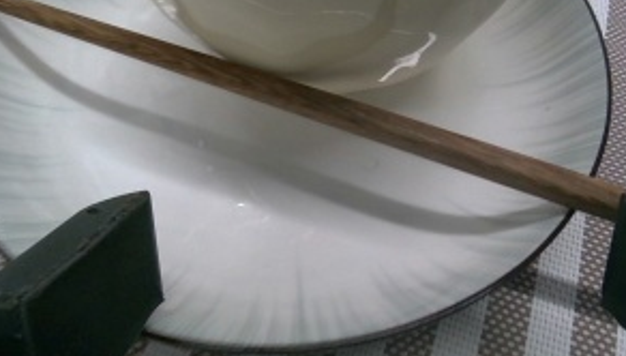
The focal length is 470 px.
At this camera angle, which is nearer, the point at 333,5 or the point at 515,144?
the point at 333,5

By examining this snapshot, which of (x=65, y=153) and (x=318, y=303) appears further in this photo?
(x=65, y=153)

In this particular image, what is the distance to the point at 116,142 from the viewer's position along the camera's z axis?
0.458 feet

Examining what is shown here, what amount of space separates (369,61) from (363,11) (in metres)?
0.020

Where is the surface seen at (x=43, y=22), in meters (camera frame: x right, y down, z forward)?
(-0.073, -0.042, 0.131)

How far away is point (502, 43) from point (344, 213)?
80mm

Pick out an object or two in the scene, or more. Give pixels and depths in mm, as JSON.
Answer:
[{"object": "white ribbed plate", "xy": [239, 236], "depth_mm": 125}, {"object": "brown wooden chopstick", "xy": [314, 101], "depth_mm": 112}]

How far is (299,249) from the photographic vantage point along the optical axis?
122 mm

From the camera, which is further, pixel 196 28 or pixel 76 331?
pixel 196 28

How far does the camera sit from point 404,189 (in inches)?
5.13

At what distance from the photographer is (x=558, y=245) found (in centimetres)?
12.9

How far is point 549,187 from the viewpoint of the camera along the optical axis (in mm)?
98

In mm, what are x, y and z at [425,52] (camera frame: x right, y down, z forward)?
(28, -31, 113)

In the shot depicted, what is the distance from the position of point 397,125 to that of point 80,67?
10.5cm

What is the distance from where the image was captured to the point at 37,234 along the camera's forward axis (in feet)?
0.355

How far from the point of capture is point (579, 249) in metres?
0.128

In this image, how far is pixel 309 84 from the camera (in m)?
0.116

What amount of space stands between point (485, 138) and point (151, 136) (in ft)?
0.327
